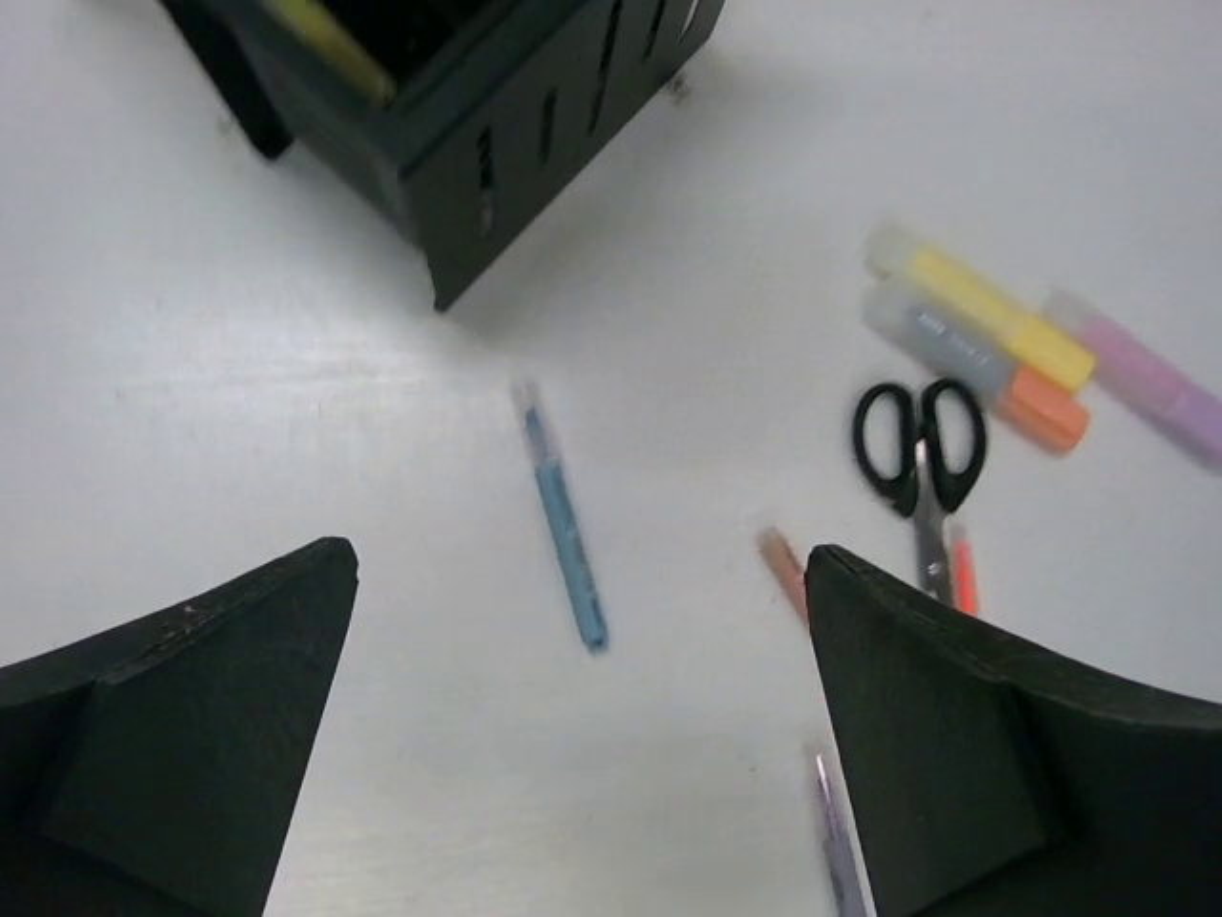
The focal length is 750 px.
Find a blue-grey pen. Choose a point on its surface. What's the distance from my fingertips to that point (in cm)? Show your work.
Where the fingertips would meet: at (575, 555), depth ≈ 14.9 cm
Blue-grey pen: at (564, 516), depth ≈ 32.0 cm
Ahead = object depth - fingertip depth = 32.0 - 14.9 = 17.1 cm
Right of the fingertips ≈ -1.1 cm
Down from the fingertips ≈ 0.3 cm
Total distance = sqrt(ahead^2 + right^2 + down^2) = sqrt(17.1^2 + (-1.1)^2 + 0.3^2) = 17.1 cm
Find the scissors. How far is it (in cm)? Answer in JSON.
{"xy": [919, 444], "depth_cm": 34.0}
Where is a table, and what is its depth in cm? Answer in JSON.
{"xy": [230, 383], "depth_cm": 31.2}
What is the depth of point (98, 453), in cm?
30.3
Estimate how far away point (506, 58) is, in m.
0.21
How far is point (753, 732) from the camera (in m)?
0.32
